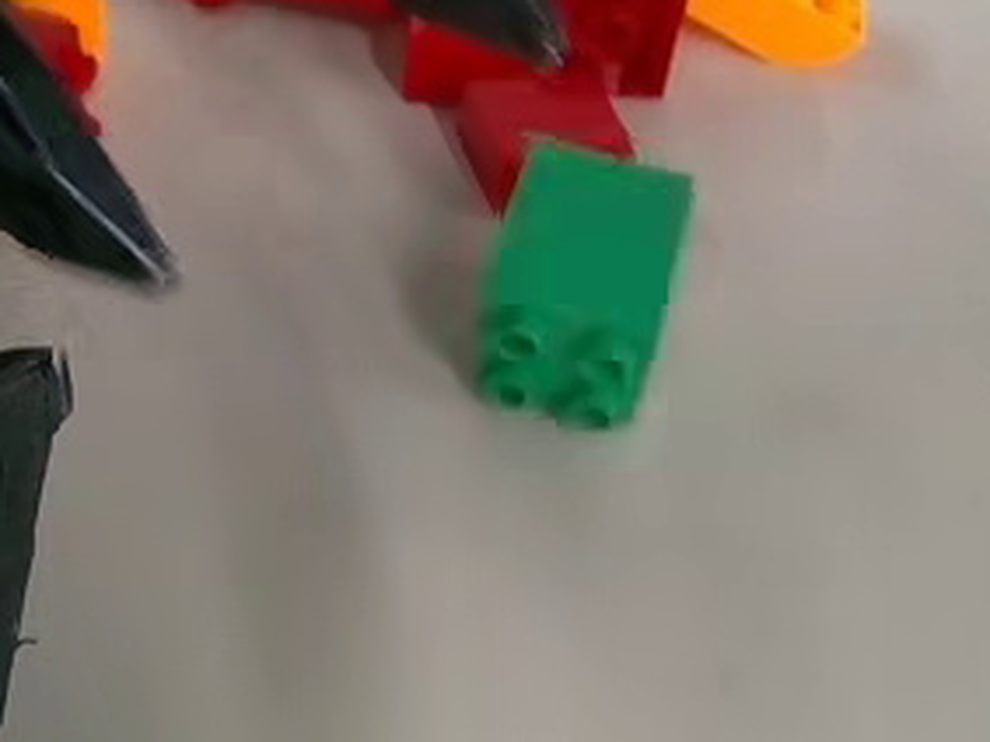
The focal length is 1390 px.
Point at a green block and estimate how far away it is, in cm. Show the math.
Position in the image: (589, 250)
Endpoints: (548, 409), (609, 157)
Size in the image = √((609 − 548)² + (409 − 157)²) = 259 px
Real size ≈ 5.1 cm
Distance from the camera = focal length × real size / size in the image = 1390 × 5.1 / 259 = 27.4 cm
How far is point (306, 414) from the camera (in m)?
0.25
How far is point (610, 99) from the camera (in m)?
0.33
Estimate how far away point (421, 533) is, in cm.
23.3
